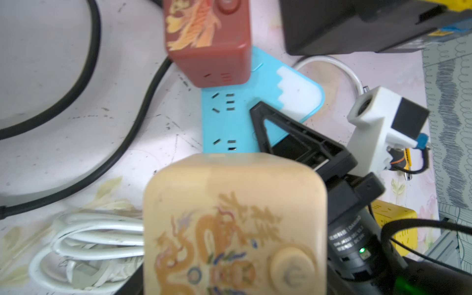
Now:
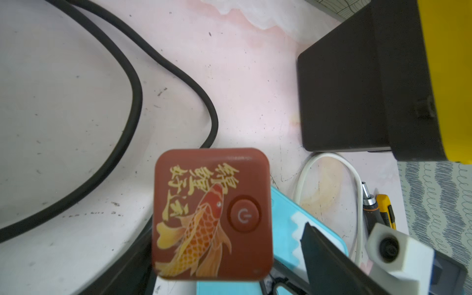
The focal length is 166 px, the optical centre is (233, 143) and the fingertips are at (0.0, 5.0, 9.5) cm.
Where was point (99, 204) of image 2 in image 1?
[92, 109]
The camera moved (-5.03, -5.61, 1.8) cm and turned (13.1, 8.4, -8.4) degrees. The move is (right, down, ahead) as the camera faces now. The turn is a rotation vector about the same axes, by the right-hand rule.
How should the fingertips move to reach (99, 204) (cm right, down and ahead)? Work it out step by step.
Same point in image 1: (92, 109)
Lens distortion: small
Corrected for the turn = (92, 109) rotated by (-13.1, -8.4, 8.4) degrees = (55, 121)
Disparity in y = 121 − 204 = -83 px
Pixels from centre = 121 − 143 = -22 px
Depth = (focal length × move down − pixels from centre × move ahead) / disparity = (166 × (-5.61) − (-22) × 1.8) / (-83) = (-931.26 − (-39.6)) / (-83) = -891.66 / (-83) = 10.7 cm
Right of the camera ≈ -8.7 cm
Down from the camera ≈ 3.7 cm
Offset = (right, down, depth) − fingertips = (-8.7, 3.7, 10.7) − (0.0, 5.0, 9.5) = (-8.7, -1.3, 1.2) cm
Between the fingers? no
